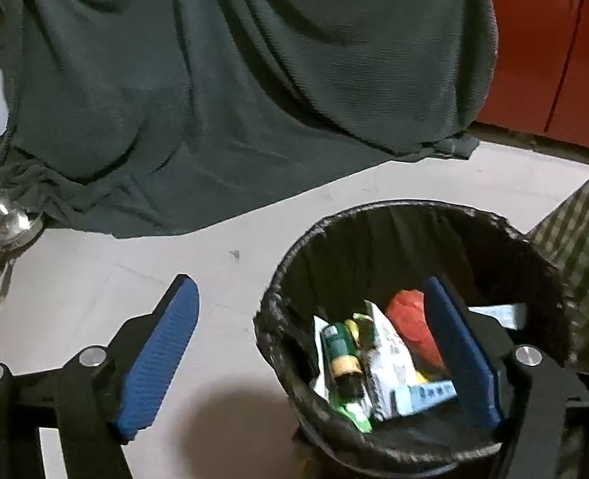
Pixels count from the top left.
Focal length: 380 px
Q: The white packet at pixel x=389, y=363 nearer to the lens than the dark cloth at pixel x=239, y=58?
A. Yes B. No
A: A
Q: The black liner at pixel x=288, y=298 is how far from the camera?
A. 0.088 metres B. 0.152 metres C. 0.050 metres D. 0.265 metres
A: D
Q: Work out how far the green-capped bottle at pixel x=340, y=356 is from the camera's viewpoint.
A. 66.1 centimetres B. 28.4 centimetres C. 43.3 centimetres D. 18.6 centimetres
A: B
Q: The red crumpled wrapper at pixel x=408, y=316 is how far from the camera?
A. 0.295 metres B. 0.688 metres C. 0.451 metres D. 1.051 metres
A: A
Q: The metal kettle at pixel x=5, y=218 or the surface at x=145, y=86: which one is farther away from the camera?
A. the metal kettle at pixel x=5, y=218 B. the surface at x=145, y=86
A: B
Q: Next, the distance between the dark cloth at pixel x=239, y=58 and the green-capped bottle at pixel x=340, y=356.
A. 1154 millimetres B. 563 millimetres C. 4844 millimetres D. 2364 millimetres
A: A
